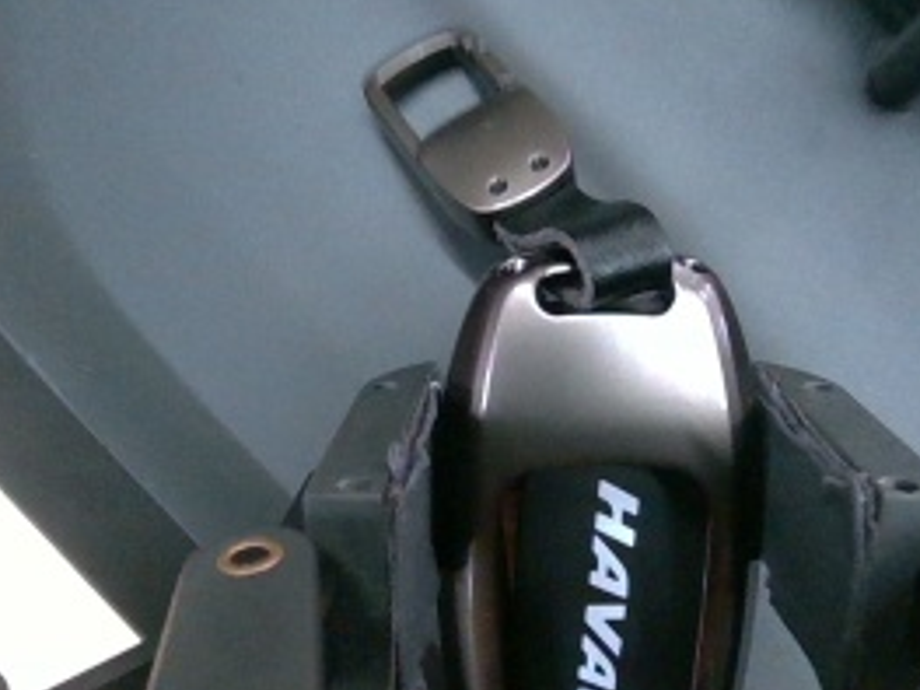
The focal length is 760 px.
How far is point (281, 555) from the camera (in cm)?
6.5
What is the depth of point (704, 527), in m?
0.082
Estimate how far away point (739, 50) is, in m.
0.133
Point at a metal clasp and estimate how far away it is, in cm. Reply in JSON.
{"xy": [491, 159], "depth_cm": 12.8}
